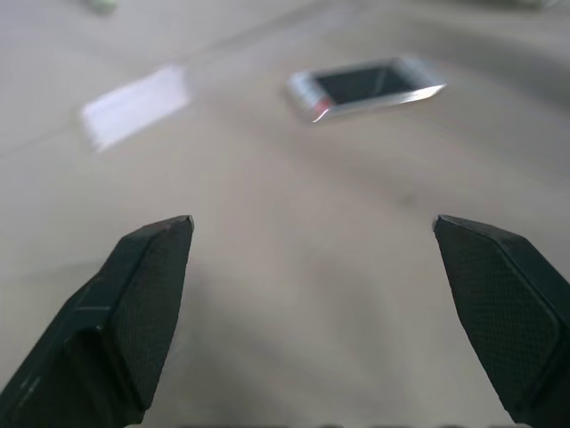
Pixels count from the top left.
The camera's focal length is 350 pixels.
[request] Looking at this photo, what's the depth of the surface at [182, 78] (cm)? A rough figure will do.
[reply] about 26 centimeters
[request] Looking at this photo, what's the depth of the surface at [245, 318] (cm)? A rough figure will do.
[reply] about 13 centimeters
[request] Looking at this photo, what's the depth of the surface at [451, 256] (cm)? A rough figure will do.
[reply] about 9 centimeters
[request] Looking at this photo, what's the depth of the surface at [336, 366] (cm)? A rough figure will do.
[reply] about 12 centimeters
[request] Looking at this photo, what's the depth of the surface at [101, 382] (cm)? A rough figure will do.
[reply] about 6 centimeters
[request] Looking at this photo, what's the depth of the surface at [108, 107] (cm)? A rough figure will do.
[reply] about 23 centimeters
